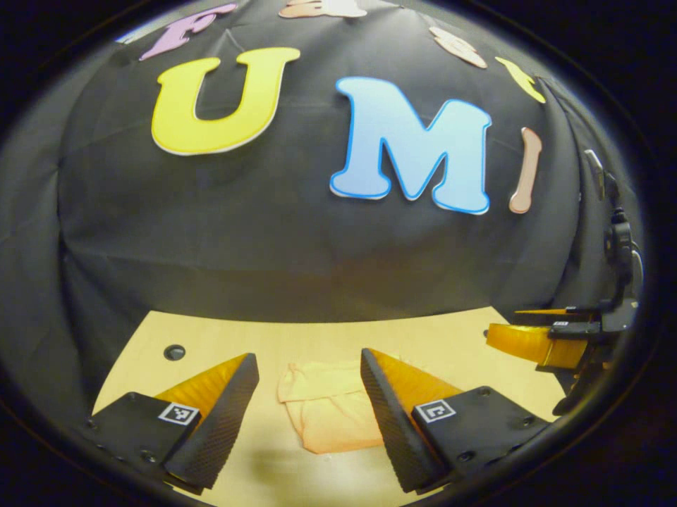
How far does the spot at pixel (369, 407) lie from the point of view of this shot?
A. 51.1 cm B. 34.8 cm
B

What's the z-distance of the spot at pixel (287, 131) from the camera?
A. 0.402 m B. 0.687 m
A

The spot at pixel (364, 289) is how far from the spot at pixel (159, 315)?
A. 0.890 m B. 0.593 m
B

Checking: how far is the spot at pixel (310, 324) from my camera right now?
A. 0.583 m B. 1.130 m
A

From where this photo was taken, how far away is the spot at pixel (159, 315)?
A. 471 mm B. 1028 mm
A

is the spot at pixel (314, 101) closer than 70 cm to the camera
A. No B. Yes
B

